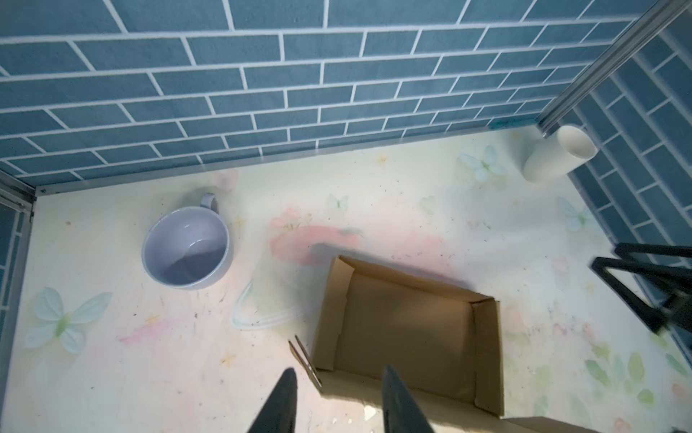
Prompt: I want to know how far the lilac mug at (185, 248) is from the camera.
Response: Approximately 42.8 centimeters

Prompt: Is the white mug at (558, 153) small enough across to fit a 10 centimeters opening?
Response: Yes

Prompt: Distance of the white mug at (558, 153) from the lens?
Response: Approximately 51.1 centimeters

